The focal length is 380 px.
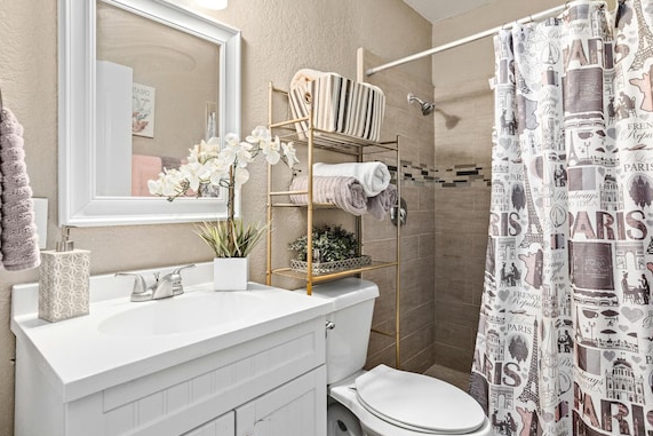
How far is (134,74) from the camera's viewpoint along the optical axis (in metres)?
1.18

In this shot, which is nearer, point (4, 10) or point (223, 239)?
point (4, 10)

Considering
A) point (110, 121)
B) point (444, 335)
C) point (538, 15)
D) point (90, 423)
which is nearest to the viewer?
point (90, 423)

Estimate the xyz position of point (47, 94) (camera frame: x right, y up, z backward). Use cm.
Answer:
(-75, 33, -102)

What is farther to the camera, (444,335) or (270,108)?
(444,335)

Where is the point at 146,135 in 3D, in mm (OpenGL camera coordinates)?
(-572, 263, -1212)

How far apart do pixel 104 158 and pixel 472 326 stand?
221cm

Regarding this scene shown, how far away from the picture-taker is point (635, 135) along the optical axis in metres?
1.27

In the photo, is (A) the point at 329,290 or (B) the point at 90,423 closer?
(B) the point at 90,423

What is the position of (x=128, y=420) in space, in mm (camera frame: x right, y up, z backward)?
(-376, -385, -740)

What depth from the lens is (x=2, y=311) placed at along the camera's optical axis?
3.15 ft

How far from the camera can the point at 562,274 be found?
1450mm

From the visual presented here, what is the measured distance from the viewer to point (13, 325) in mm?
947

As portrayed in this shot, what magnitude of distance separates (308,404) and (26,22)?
1.28 metres

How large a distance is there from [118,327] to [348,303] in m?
0.78

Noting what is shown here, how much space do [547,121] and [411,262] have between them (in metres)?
1.14

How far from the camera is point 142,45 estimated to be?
1.19 m

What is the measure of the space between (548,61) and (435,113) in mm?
1150

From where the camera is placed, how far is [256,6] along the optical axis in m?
1.49

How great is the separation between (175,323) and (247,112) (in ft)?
2.63

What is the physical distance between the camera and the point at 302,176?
157 centimetres

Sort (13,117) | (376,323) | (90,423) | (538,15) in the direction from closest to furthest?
(90,423) < (13,117) < (538,15) < (376,323)

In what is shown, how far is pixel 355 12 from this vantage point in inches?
77.0
